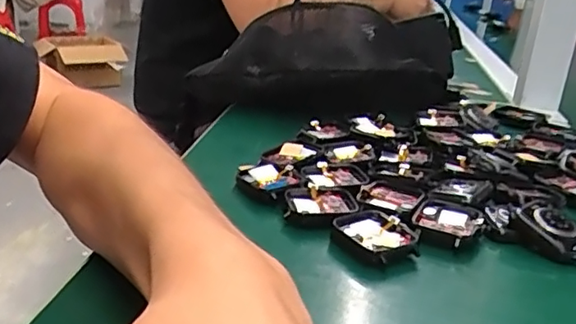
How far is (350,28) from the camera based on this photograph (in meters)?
0.632

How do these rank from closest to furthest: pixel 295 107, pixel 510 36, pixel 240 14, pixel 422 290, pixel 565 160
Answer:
pixel 422 290
pixel 565 160
pixel 295 107
pixel 240 14
pixel 510 36

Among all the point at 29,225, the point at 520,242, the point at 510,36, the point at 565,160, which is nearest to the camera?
the point at 520,242

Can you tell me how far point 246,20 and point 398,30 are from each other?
38.2 cm

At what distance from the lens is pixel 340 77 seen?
20.30 inches

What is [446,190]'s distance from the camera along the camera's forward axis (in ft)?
1.255

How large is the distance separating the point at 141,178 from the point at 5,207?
1.736 meters

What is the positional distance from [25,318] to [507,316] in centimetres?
138.7

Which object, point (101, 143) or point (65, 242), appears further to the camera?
point (65, 242)

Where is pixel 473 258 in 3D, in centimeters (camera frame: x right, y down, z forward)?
(10.3, 5.4, 32.7)

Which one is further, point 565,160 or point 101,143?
point 565,160

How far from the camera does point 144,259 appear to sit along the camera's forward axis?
0.717ft

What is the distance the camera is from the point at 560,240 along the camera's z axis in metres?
0.332

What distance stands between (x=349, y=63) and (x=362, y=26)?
14.4cm

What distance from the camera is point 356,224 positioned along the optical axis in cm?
33.6

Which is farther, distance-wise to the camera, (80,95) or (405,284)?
(80,95)

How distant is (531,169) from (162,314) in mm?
354

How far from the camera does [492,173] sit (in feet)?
1.371

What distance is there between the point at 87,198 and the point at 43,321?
0.062 metres

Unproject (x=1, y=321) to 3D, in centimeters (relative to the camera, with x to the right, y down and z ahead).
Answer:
(-69.6, 38.6, 137.5)

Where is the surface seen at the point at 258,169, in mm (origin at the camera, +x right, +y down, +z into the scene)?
(-21, 5, 406)

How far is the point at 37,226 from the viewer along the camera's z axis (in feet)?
5.703

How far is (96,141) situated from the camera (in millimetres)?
305
